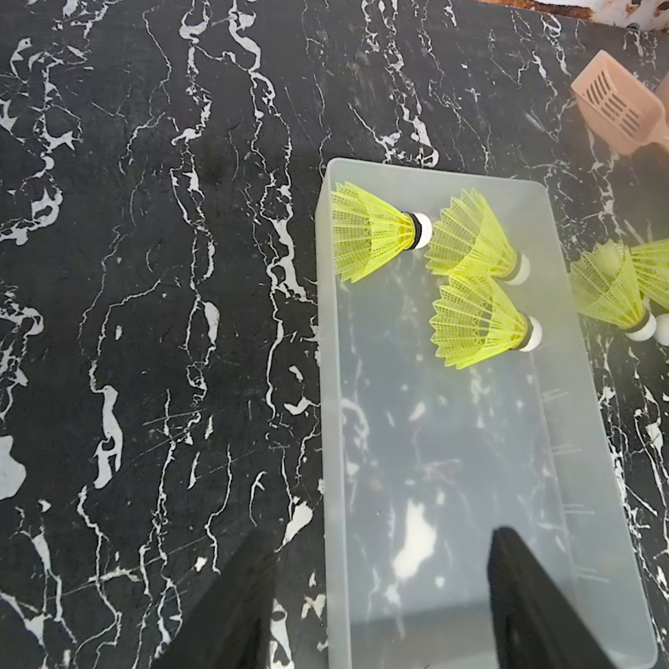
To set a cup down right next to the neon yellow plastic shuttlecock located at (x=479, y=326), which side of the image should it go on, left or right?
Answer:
right
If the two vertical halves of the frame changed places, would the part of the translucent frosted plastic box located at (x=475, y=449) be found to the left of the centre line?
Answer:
yes
